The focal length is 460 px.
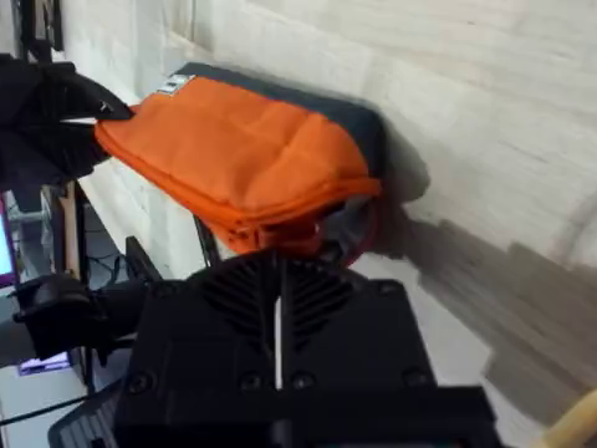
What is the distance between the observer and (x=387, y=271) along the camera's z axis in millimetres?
249

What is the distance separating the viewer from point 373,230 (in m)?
0.229

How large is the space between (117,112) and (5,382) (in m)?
2.734

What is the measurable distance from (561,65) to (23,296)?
514 mm

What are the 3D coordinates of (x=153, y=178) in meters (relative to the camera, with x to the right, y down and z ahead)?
(-0.077, -0.024, 0.237)

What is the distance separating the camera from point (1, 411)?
2324 millimetres

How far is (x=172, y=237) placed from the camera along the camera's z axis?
0.498m

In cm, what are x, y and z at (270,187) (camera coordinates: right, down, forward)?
(-1.3, -1.7, 20.4)

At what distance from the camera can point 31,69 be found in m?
0.301

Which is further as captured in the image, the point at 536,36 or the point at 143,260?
the point at 143,260

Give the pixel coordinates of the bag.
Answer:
(231,157)

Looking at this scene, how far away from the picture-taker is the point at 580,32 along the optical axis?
156mm

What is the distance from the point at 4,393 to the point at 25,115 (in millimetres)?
2673

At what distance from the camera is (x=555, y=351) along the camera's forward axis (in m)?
0.185

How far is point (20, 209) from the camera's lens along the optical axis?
2182 mm

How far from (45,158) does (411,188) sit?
26.0cm

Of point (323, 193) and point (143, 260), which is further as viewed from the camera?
point (143, 260)

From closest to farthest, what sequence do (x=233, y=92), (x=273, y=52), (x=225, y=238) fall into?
(x=225, y=238) → (x=233, y=92) → (x=273, y=52)
